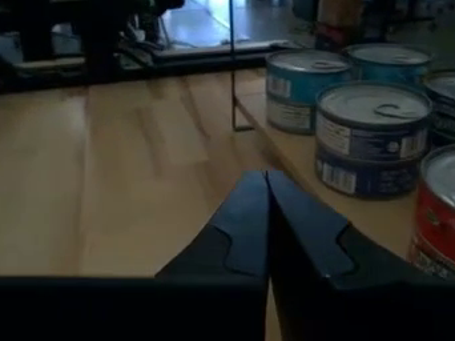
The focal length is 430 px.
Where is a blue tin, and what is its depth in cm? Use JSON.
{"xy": [389, 63], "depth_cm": 42.6}
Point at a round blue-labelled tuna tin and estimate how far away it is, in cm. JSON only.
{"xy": [371, 112], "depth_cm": 32.5}
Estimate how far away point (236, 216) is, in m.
0.078
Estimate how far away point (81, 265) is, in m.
0.332
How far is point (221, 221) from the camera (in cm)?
7.5
